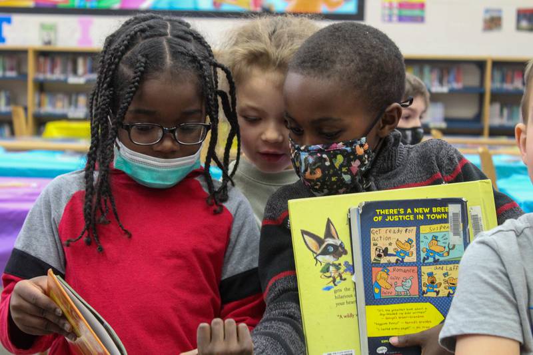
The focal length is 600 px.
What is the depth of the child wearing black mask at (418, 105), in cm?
264.1
